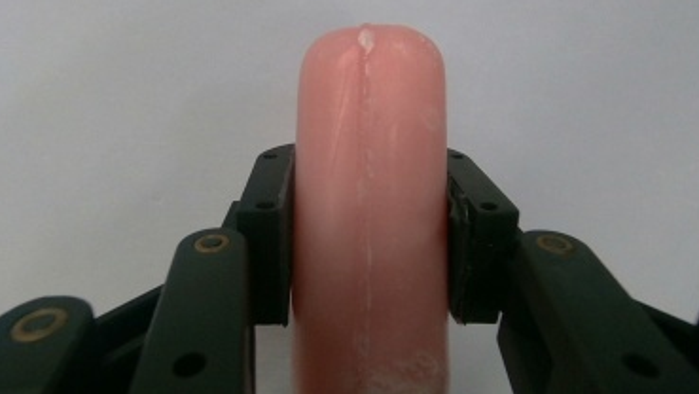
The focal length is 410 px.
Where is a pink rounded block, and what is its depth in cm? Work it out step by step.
Position in the image: (370, 203)
Edges: (295, 221), (445, 220)
Size in pixels = √((445 - 295)² + (221 - 220)²) = 150 px
Real size ≈ 3.1 cm
Distance from the camera = focal length × real size / size in pixels = 410 × 3.1 / 150 = 8.5 cm
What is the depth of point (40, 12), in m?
0.130
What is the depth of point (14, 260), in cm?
12.1
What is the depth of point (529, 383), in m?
0.070
